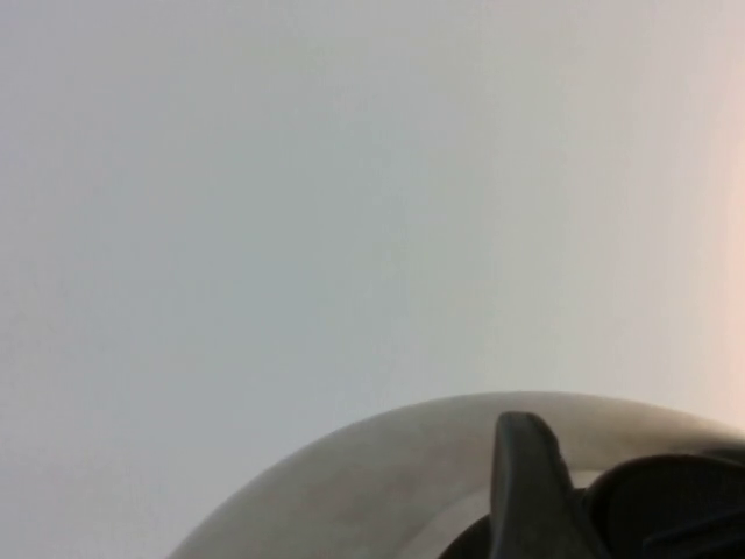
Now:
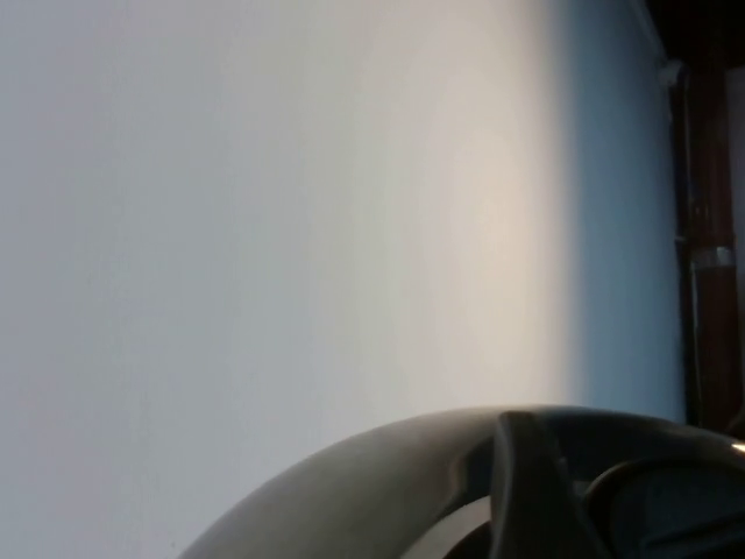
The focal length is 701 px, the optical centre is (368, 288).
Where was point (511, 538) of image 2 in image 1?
on the gripper
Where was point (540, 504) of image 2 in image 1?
on the gripper
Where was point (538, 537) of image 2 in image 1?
on the gripper
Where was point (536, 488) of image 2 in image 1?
on the gripper
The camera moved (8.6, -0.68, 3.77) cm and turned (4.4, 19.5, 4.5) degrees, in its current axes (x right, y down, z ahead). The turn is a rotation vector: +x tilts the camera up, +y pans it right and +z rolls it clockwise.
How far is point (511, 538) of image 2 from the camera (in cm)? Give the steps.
Match in image 1: it moves with the camera, so can't triangulate
Depth by eye ≈ 7.7 cm
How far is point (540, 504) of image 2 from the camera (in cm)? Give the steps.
Match in image 1: it moves with the camera, so can't triangulate
Depth by eye ≈ 8.3 cm
